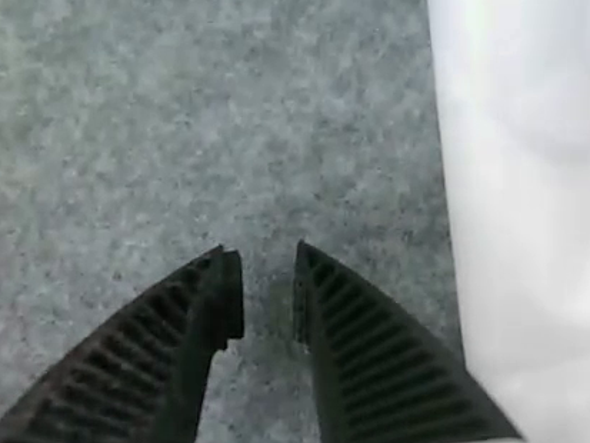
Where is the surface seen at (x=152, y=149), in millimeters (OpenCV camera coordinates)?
(-30, -15, 134)

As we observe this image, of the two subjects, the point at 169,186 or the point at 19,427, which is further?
the point at 169,186

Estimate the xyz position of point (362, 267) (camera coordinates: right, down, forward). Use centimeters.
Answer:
(1.4, 1.0, 13.8)

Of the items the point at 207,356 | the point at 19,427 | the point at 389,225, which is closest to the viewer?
the point at 19,427

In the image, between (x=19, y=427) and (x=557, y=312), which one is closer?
(x=19, y=427)

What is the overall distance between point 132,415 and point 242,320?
0.041m

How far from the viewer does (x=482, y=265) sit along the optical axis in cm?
12.8

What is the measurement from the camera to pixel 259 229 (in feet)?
0.445

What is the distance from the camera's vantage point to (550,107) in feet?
0.402

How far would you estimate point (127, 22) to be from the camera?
5.20 inches

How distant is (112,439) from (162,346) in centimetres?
1.9

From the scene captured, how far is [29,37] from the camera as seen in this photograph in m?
0.131

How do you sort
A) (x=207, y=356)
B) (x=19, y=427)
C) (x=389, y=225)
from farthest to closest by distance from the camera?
(x=389, y=225), (x=207, y=356), (x=19, y=427)

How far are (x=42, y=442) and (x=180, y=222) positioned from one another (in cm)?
5.8

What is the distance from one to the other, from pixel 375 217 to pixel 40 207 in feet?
0.227

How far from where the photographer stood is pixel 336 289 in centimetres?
11.7

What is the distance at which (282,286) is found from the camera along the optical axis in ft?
0.449

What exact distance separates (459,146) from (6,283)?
9.6cm

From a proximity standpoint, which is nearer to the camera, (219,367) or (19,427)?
(19,427)

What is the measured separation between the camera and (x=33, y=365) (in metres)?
0.135

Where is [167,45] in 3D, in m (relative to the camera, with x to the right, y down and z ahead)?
(-0.026, -0.037, 0.133)

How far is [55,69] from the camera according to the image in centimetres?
13.2

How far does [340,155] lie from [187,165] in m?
0.032
